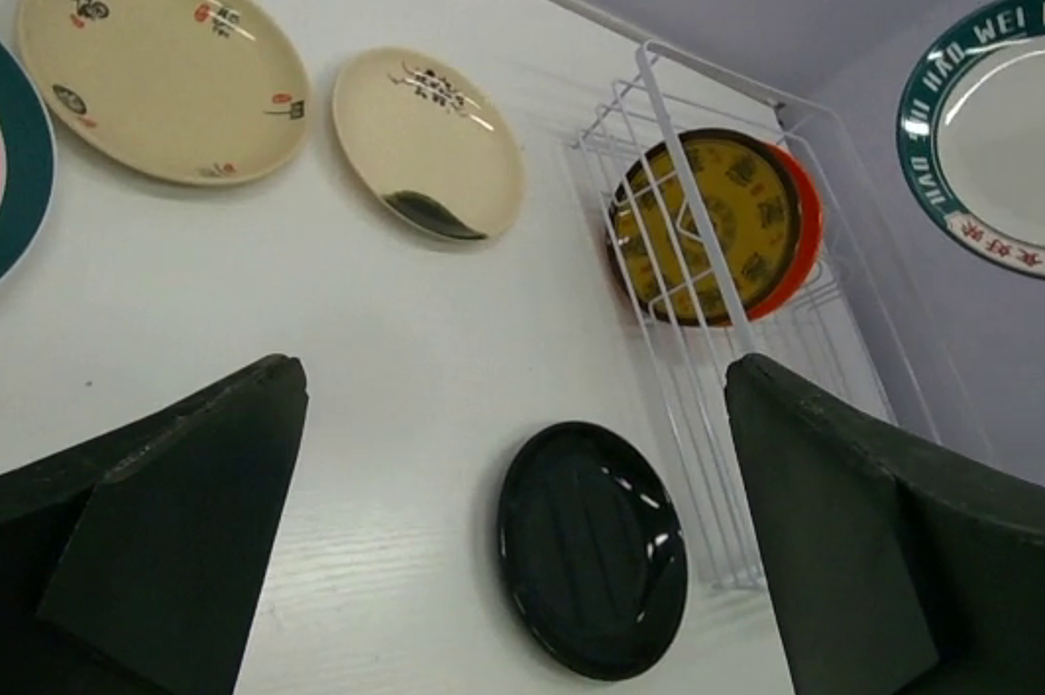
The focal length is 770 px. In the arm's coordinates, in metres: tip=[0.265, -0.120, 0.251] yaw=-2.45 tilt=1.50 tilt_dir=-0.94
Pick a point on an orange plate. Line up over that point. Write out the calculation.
Orange plate: at (810, 224)
Spot straight below the gripper: (158, 584)
Offset right in the picture ≈ 0.331 m
Offset up in the picture ≈ 0.261 m
Picture right, in the arm's axes = (cos(yaw), sin(yaw)) = (cos(-2.45), sin(-2.45)) = (-0.770, -0.638)
Picture up, in the arm's axes = (-sin(yaw), cos(yaw)) = (0.638, -0.770)
Move = offset right * picture right + offset up * picture up = 0.331 * (-0.770, -0.638) + 0.261 * (0.638, -0.770) = (-0.088, -0.412) m
Target = tip + move = (0.265, -0.120) + (-0.088, -0.412) = (0.177, -0.532) m
Distance to move = sqrt((-0.088)^2 + (-0.412)^2) = 0.421 m
Lined up to begin with (within 0.02 m)? 0.421 >= 0.02, so no
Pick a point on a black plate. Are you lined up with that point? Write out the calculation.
Black plate: at (590, 546)
Spot straight below the gripper: (158, 584)
Offset right in the picture ≈ 0.234 m
Offset up in the picture ≈ 0.052 m
Picture right, in the arm's axes = (cos(yaw), sin(yaw)) = (cos(-2.45), sin(-2.45)) = (-0.770, -0.638)
Picture up, in the arm's axes = (-sin(yaw), cos(yaw)) = (0.638, -0.770)
Move = offset right * picture right + offset up * picture up = 0.234 * (-0.770, -0.638) + 0.052 * (0.638, -0.770) = (-0.147, -0.189) m
Target = tip + move = (0.265, -0.120) + (-0.147, -0.189) = (0.118, -0.309) m
Distance to move = sqrt((-0.147)^2 + (-0.189)^2) = 0.239 m
Lined up (within 0.02 m)? 0.239 >= 0.02, so no
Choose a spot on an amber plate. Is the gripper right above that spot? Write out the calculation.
Amber plate: at (753, 216)
Spot straight below the gripper: (158, 584)
Offset right in the picture ≈ 0.311 m
Offset up in the picture ≈ 0.276 m
Picture right, in the arm's axes = (cos(yaw), sin(yaw)) = (cos(-2.45), sin(-2.45)) = (-0.770, -0.638)
Picture up, in the arm's axes = (-sin(yaw), cos(yaw)) = (0.638, -0.770)
Move = offset right * picture right + offset up * picture up = 0.311 * (-0.770, -0.638) + 0.276 * (0.638, -0.770) = (-0.063, -0.411) m
Target = tip + move = (0.265, -0.120) + (-0.063, -0.411) = (0.202, -0.531) m
Distance to move = sqrt((-0.063)^2 + (-0.411)^2) = 0.416 m
Lined up (within 0.02 m)? 0.416 >= 0.02, so no
